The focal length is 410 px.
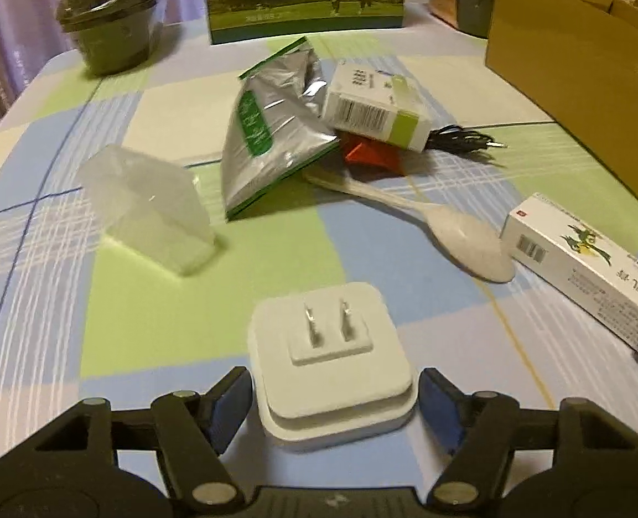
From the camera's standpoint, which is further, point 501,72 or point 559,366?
point 501,72

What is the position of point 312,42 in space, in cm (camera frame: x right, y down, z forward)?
(-1.0, -28.1, 48.5)

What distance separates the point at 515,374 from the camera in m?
0.18

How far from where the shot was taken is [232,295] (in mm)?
217

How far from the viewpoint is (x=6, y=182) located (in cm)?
30.6

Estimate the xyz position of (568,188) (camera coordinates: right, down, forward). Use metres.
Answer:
(0.195, -0.057, 0.281)

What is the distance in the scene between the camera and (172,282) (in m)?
0.22

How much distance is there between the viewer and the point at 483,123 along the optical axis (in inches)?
13.59

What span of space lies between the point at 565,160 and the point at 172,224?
0.32 m

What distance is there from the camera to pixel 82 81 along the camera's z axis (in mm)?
448

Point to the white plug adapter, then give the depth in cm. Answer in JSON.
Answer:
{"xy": [330, 361], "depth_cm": 14.6}

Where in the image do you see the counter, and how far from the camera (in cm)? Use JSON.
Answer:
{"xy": [150, 311], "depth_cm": 21.0}

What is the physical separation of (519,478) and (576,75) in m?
0.35

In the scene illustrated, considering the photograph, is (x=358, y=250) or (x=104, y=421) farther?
(x=358, y=250)

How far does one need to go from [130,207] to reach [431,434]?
187mm

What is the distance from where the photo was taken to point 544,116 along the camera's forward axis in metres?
0.36

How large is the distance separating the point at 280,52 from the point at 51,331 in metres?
0.30

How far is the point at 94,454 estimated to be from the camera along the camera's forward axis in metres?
0.07

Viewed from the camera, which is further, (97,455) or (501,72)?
(501,72)
